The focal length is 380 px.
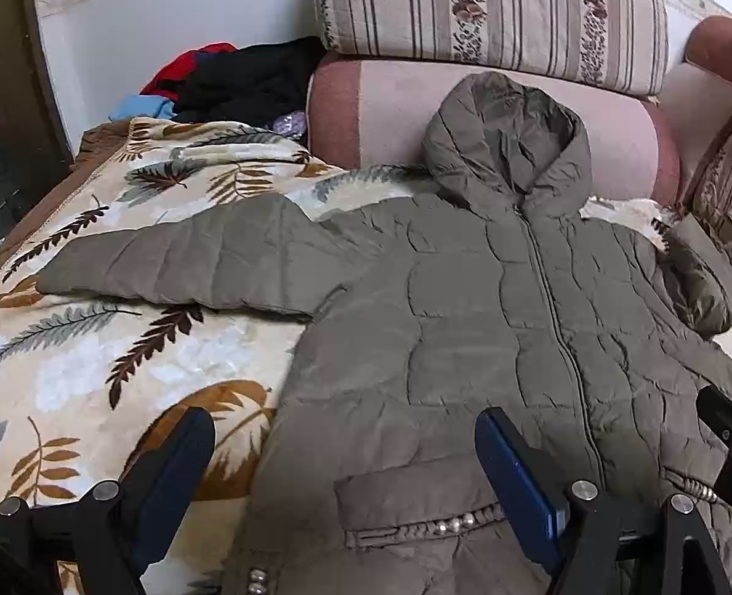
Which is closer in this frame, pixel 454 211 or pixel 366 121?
pixel 454 211

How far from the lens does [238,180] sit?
579 mm

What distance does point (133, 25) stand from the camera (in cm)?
70.1

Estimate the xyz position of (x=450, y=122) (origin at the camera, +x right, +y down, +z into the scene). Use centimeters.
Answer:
(12.2, -25.0, 49.1)

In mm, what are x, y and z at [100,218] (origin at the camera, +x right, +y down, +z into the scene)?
(-453, -139, 523)

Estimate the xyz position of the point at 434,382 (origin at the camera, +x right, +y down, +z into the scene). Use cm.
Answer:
(5.5, 6.8, 29.7)

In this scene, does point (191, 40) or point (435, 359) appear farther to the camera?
point (191, 40)

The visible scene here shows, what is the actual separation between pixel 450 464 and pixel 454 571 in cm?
7.8

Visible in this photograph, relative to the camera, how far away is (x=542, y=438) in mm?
257

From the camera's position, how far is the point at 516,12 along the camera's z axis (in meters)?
0.523

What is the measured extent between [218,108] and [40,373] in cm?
61.6

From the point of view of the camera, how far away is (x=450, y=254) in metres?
0.421

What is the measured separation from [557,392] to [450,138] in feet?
1.219

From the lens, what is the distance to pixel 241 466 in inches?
10.46

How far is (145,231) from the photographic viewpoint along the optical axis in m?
0.434

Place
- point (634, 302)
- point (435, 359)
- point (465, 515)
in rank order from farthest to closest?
1. point (634, 302)
2. point (435, 359)
3. point (465, 515)

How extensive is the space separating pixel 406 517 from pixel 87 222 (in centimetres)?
64.7

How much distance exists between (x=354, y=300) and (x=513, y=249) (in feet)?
0.711

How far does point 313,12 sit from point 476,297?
0.792 m

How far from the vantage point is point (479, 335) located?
0.337 m

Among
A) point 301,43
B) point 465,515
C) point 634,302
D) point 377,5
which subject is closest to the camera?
point 465,515

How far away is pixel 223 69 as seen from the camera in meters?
0.695
